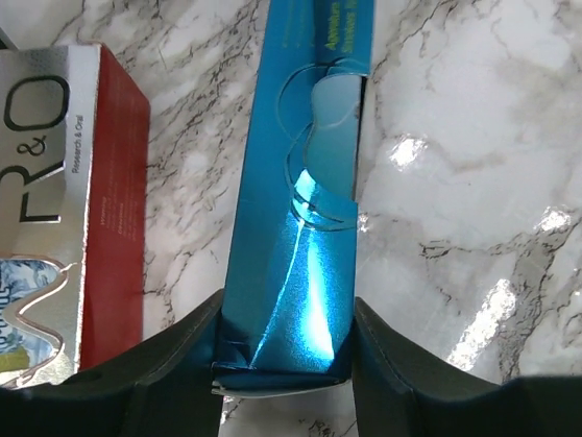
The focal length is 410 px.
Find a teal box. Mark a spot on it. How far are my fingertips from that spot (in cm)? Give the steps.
Where the fingertips would meet: pixel (291, 307), depth ≈ 14.9 cm
Teal box: pixel (287, 317), depth ≈ 12.2 cm
Ahead = object depth - fingertip depth = 12.2 - 14.9 = -2.7 cm
Right of the fingertips ≈ 0.0 cm
Down from the fingertips ≈ 0.0 cm
Straight-line distance = √(ahead² + right² + down²) = √((-2.7)² + 0.0² + 0.0²) = 2.7 cm
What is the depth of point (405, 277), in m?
0.176
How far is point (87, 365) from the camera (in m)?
0.138
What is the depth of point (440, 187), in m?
0.185
